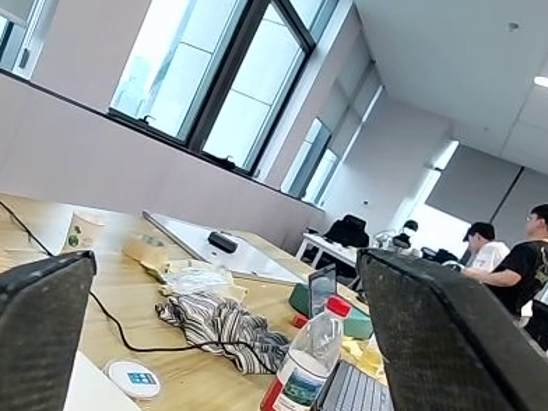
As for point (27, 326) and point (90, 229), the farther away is point (90, 229).
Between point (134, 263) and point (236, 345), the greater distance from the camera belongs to point (134, 263).
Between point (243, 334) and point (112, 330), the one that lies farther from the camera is point (243, 334).
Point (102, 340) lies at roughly 625 mm from the camera.
